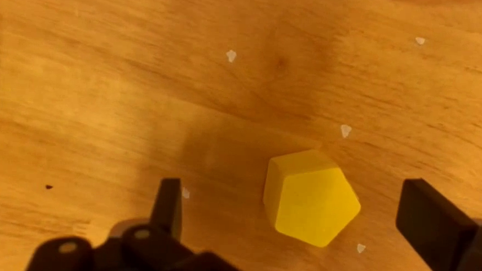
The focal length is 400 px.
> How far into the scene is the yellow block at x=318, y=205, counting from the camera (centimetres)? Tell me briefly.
Around 19 centimeters.
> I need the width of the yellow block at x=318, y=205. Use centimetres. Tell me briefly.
Just about 5 centimeters.
